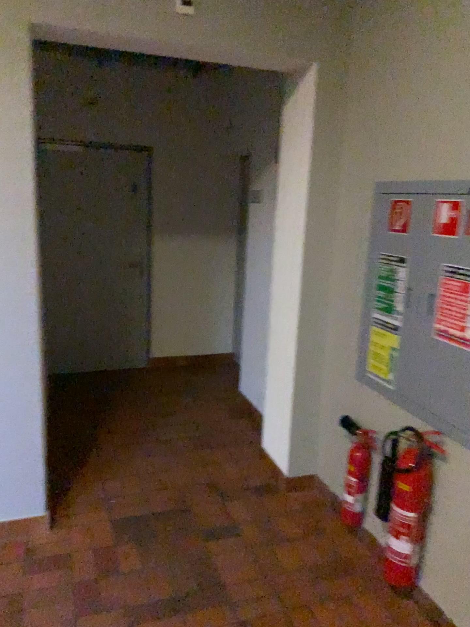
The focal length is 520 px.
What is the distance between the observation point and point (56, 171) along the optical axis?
443 centimetres

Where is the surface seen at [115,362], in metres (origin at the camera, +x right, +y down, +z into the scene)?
(-1.13, 0.53, 4.94)

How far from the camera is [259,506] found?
2.82 meters

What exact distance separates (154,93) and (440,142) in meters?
3.19

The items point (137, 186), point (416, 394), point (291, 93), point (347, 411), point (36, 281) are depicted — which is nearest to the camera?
point (416, 394)

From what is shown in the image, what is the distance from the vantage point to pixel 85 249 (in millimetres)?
4645

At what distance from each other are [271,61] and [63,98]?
2.44 metres

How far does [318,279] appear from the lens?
2787 millimetres

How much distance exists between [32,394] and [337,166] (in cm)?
188

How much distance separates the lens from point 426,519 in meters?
2.12

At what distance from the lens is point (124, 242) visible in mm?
4742

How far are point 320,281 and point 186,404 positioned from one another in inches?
72.9

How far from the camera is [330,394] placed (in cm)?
286

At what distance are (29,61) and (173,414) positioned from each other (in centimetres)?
261

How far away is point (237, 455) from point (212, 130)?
2.93 m

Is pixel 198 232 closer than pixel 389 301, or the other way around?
pixel 389 301

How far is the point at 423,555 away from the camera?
215 centimetres

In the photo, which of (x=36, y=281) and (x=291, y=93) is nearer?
(x=36, y=281)

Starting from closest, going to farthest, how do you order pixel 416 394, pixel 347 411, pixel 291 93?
pixel 416 394 < pixel 347 411 < pixel 291 93

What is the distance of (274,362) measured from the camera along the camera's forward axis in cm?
310

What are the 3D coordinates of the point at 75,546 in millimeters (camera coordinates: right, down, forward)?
(-743, 1125, 2449)

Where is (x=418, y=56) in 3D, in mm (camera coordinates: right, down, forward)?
(748, -1014, 2113)

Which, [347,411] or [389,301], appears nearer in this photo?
[389,301]
